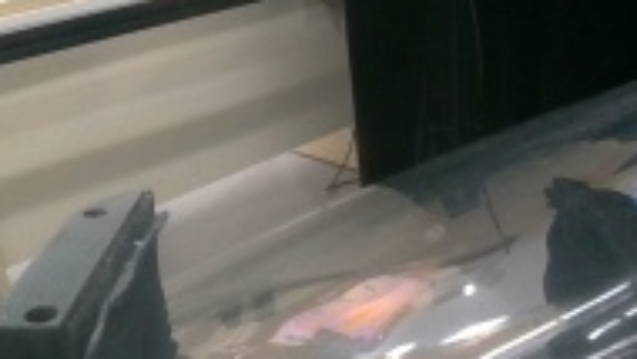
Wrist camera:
Question: Pixel (78, 102) to pixel (437, 132), how far? Give it in m.
Answer: 0.72

Question: How far is pixel (538, 48) from where the picture was taken? Give it in m.
Answer: 1.47

Question: Could you estimate how far pixel (72, 75) is from the camera? Give it in m.
Answer: 1.36

Question: what depth is pixel (78, 102) at
Give it in m.
Answer: 1.39

Question: How far away from the viewer does pixel (5, 176) sit? Give it in m.
Answer: 1.33

Question: For this image, determine the depth of pixel (437, 132). Give it in m.
Answer: 1.52

Question: Please report the distance between the lens and pixel (152, 125). Give it in m.
Answer: 1.50

Question: How far is pixel (72, 75) to pixel (538, 48)? Give it in m.
Answer: 0.91

